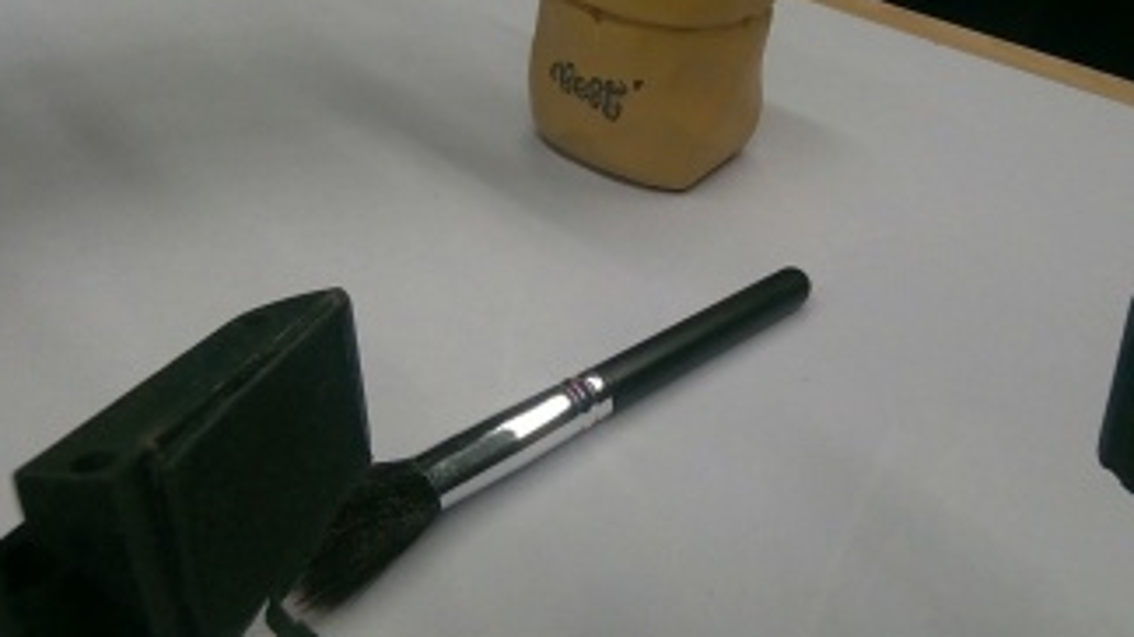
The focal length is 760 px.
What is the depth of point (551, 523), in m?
0.16
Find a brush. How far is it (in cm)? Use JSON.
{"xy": [411, 488], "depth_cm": 15.1}
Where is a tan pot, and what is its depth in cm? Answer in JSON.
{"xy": [652, 8], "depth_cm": 22.4}
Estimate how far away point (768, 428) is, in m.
0.19
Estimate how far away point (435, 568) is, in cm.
15.1
